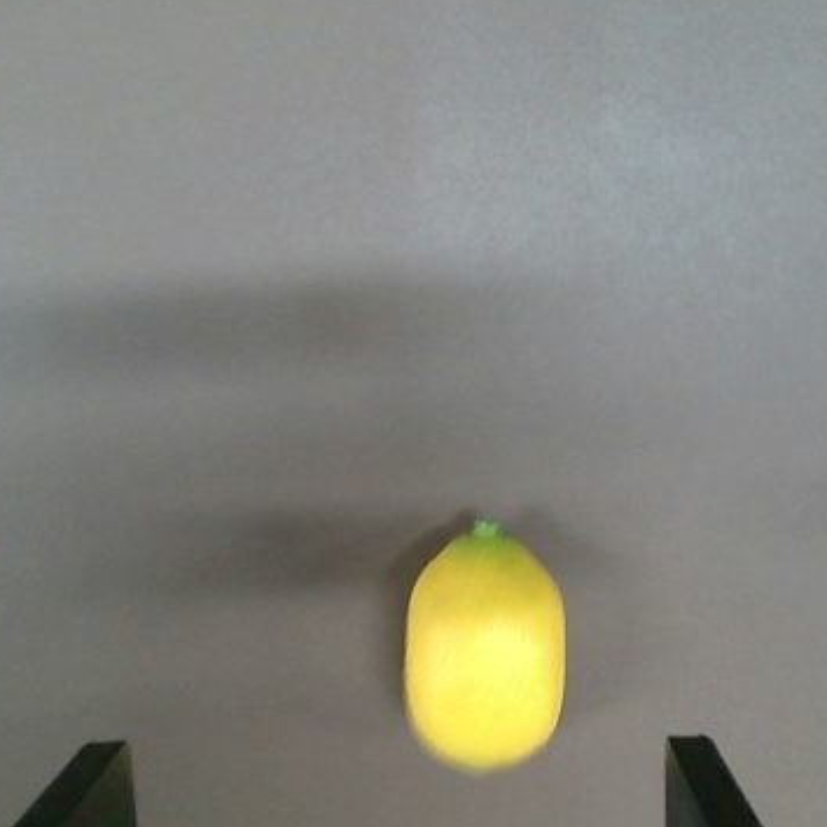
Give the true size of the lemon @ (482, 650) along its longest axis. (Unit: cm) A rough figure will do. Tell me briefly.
End to end, the lemon @ (482, 650) spans about 9 centimetres.
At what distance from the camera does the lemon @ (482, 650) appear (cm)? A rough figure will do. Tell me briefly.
From where the picture was taken, the lemon @ (482, 650) is about 31 centimetres away.
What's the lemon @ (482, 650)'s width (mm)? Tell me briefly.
To grasp the lemon @ (482, 650), the gripper must open about 59 millimetres.
